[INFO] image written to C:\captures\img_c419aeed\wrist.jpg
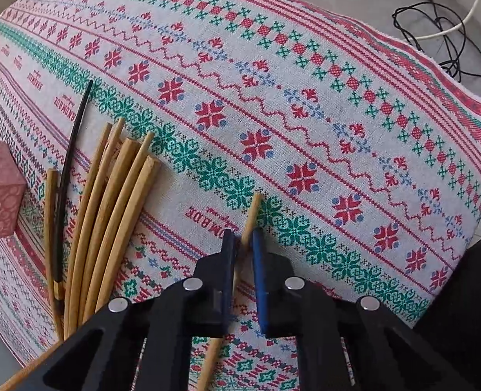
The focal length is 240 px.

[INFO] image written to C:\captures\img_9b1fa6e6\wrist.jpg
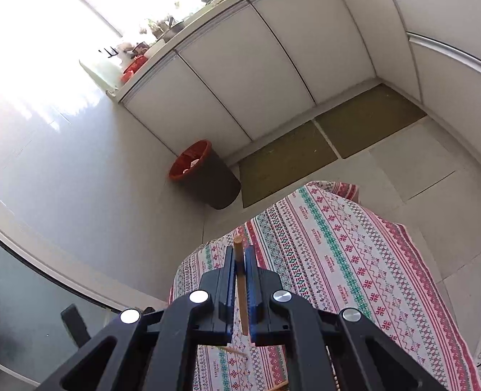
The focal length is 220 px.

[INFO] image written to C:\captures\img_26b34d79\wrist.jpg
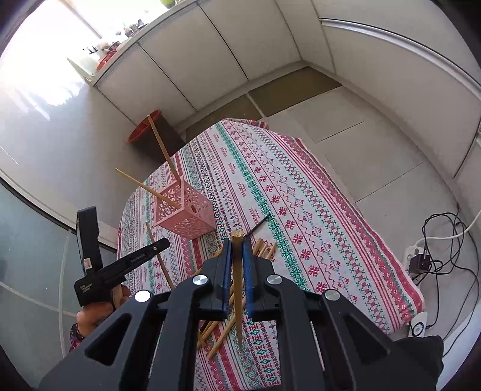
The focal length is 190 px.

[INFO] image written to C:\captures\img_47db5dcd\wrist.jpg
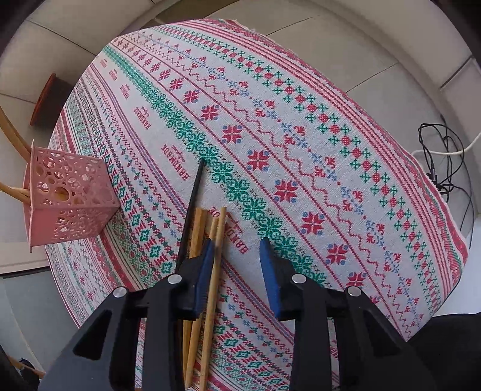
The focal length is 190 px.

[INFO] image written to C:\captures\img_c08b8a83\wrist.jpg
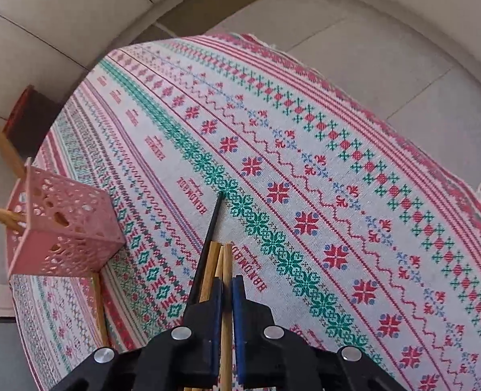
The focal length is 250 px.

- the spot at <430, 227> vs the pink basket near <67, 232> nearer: spot at <430, 227>
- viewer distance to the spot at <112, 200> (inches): 9
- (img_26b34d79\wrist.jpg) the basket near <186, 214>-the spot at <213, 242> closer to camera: basket near <186, 214>
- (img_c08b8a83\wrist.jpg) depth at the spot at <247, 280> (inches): 6
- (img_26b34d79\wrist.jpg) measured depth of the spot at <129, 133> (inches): 40
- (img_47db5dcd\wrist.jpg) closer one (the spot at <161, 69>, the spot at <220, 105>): spot at <220, 105>
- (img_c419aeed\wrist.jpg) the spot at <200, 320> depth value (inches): 3
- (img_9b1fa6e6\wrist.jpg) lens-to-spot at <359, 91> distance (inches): 39
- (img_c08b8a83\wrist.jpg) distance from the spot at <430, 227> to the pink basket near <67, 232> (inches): 10
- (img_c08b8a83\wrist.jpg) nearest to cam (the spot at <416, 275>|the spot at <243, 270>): spot at <416, 275>
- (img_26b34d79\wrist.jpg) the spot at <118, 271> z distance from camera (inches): 7
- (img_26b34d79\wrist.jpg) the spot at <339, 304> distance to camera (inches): 2
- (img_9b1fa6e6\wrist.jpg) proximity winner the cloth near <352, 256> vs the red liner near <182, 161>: cloth
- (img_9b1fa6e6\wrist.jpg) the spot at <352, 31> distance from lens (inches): 29
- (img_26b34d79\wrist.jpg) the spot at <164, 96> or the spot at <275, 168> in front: spot at <275, 168>
